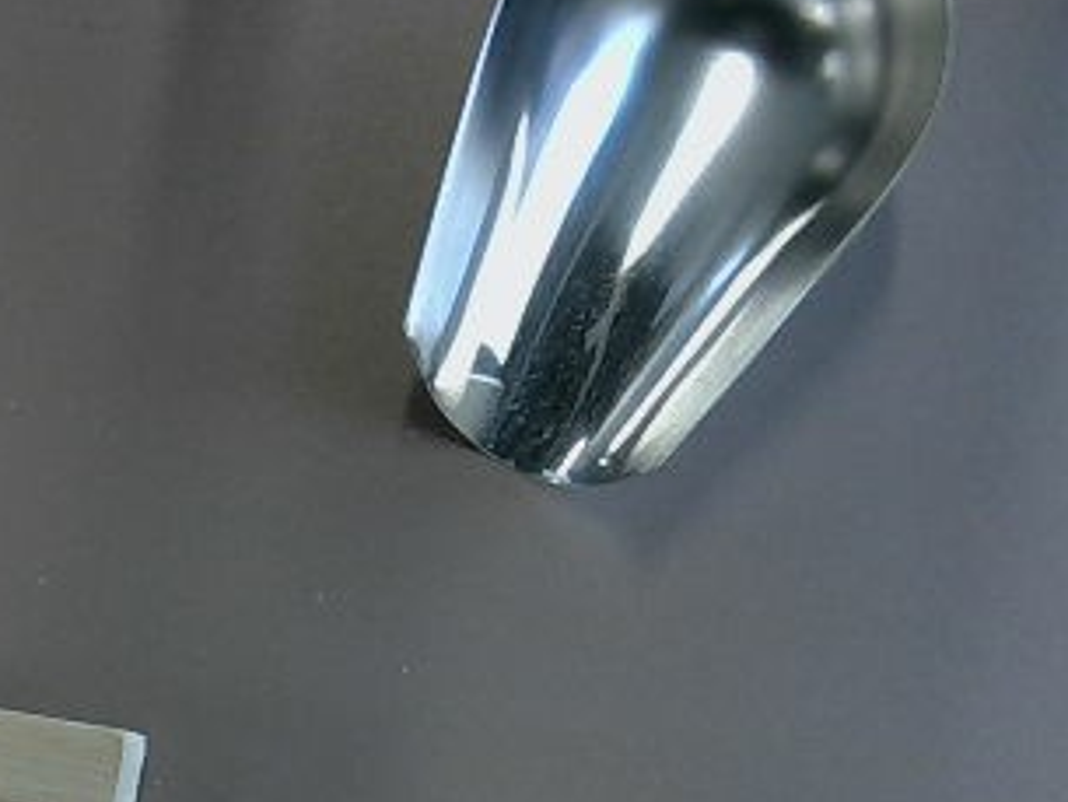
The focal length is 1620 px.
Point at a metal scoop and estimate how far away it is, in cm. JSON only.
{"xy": [709, 71], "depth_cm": 36.7}
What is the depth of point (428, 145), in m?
0.395
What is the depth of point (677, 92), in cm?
36.7
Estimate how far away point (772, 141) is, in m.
0.363
